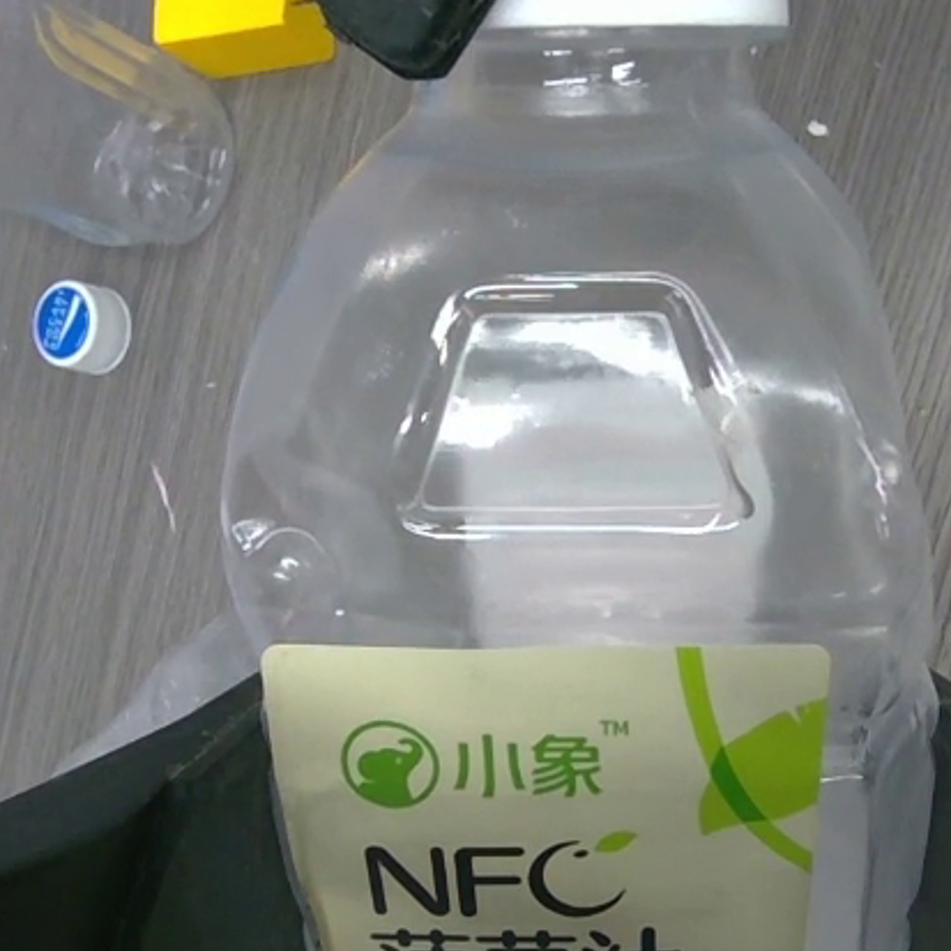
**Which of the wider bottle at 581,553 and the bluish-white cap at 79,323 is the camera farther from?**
The bluish-white cap sits farther back.

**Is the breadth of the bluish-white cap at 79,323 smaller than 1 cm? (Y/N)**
N

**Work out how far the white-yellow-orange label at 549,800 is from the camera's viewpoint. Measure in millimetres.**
Close to 92 mm.

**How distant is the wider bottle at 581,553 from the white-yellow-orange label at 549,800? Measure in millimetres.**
approx 24 mm

